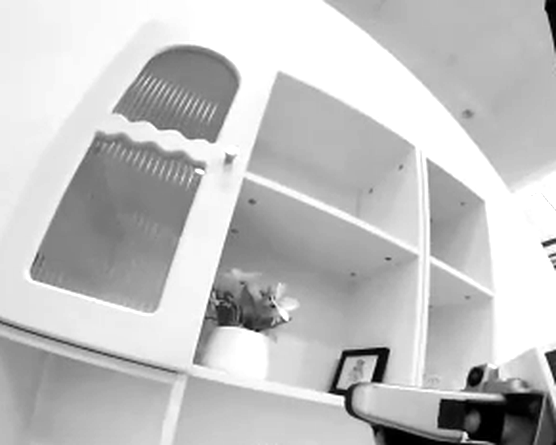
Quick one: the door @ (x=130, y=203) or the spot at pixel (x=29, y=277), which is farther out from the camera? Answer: The door @ (x=130, y=203).
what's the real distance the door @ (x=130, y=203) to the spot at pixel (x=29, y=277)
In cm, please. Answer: Approximately 17 centimeters.
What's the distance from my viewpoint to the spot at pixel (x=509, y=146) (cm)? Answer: Approximately 429 centimeters.
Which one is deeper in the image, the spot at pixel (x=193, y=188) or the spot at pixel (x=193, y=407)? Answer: The spot at pixel (x=193, y=407).
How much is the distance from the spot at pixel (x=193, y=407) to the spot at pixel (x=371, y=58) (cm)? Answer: Approximately 168 centimeters.
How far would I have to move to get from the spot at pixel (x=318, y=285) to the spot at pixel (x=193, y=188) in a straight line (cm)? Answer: Approximately 41 centimeters.
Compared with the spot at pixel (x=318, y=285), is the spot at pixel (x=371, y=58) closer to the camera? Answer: No.
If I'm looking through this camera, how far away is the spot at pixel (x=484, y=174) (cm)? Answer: Approximately 144 centimeters.
